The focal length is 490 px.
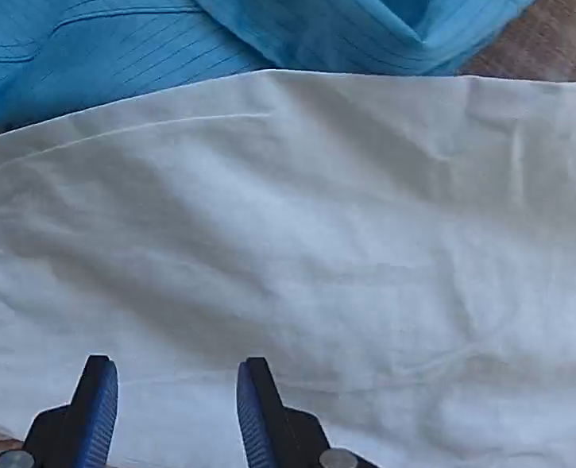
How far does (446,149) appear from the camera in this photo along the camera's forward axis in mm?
129

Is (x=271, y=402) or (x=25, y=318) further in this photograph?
(x=25, y=318)

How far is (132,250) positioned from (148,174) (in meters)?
0.026

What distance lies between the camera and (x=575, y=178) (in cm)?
12.3

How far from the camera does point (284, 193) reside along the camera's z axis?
137 mm

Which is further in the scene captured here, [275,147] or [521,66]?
[521,66]

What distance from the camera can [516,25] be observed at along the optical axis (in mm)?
218

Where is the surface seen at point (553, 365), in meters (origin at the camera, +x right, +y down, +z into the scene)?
(0.084, 0.038, 0.132)

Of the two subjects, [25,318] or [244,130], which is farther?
[25,318]

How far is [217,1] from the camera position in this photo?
0.134 m

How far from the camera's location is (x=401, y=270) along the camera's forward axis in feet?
0.458

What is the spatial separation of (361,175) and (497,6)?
0.208 ft

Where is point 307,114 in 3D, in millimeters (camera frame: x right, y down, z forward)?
(6, -32, 130)

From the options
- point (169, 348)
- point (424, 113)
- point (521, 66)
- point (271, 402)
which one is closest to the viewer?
point (271, 402)

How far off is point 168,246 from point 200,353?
0.037 meters

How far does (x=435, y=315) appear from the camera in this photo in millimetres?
138

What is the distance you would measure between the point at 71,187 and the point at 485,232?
4.97 inches

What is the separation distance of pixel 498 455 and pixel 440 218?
7.5cm

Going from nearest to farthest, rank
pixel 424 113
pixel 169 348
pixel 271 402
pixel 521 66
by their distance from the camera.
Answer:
pixel 271 402
pixel 424 113
pixel 169 348
pixel 521 66

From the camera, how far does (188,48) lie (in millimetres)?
133

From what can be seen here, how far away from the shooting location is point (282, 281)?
0.139 m

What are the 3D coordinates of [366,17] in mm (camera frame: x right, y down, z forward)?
(22, -55, 117)

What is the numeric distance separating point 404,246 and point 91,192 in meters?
0.095
